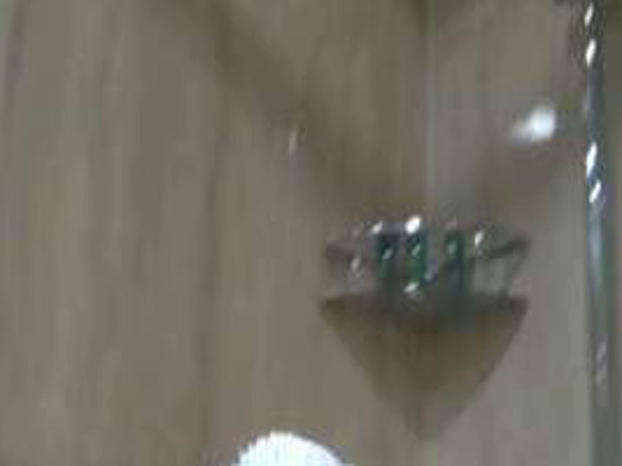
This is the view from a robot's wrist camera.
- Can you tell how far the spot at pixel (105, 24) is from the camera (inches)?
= 43.4
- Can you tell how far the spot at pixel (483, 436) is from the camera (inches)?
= 46.0
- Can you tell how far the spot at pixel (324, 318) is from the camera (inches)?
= 47.3
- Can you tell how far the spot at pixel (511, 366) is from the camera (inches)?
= 45.2
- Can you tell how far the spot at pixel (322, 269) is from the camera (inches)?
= 47.9
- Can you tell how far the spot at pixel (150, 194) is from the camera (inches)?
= 42.8
